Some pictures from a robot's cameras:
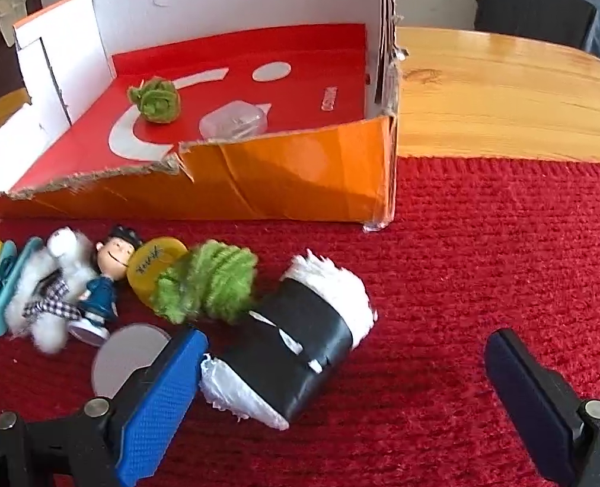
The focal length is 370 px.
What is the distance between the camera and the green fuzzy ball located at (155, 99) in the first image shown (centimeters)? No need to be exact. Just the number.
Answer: 28
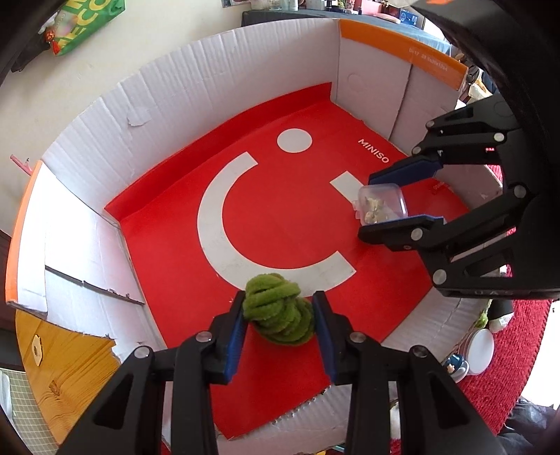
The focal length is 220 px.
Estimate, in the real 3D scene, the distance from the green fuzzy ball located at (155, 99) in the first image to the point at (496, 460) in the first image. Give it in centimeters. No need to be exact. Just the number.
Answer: 33
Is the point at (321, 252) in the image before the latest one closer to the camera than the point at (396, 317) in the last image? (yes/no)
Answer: no
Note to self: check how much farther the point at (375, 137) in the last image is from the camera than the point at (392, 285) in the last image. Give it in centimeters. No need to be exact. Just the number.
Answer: 5
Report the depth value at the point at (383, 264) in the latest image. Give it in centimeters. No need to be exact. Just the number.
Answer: 14
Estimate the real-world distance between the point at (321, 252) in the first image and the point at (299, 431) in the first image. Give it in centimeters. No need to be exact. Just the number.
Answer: 9
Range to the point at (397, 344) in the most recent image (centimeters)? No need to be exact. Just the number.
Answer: 12
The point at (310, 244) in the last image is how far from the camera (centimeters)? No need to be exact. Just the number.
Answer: 15
